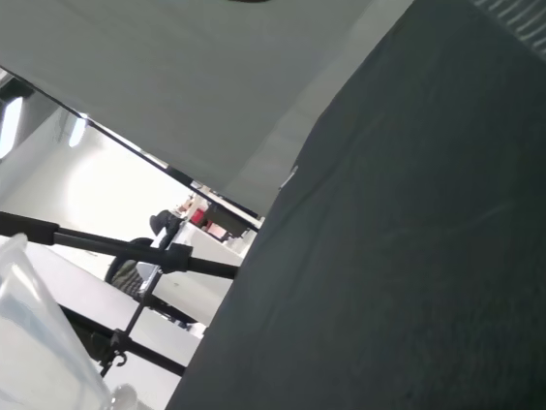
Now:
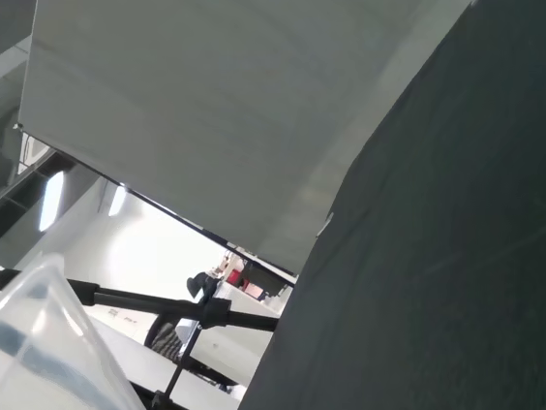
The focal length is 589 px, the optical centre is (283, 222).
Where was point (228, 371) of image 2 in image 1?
[188, 309]
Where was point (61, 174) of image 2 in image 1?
[20, 101]
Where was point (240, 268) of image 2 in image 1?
[204, 208]
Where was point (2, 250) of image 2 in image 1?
out of view
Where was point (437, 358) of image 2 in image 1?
[381, 326]
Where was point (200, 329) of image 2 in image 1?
[161, 273]
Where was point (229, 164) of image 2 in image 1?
[197, 104]
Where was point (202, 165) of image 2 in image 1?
[169, 103]
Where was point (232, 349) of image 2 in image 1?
[192, 288]
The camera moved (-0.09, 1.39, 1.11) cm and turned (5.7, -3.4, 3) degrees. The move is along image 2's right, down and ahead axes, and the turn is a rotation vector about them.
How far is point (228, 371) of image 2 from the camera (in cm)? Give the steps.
Same point in image 1: (188, 309)
Lens distortion: small
With the camera's turn undone = (188, 309) rotated by (-5.7, 3.4, -3) degrees = (228, 373)
Parallax in y = 373 - 371 = 2 px, too small to triangulate
Estimated depth ≈ 252.7 cm
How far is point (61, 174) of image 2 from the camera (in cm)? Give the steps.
Same point in image 1: (20, 101)
Lens distortion: small
With the camera's turn undone = (20, 101) rotated by (-5.7, 3.4, -3) degrees = (60, 176)
Parallax in y = 176 - 174 = 2 px, too small to triangulate
Estimated depth ≈ 630.3 cm
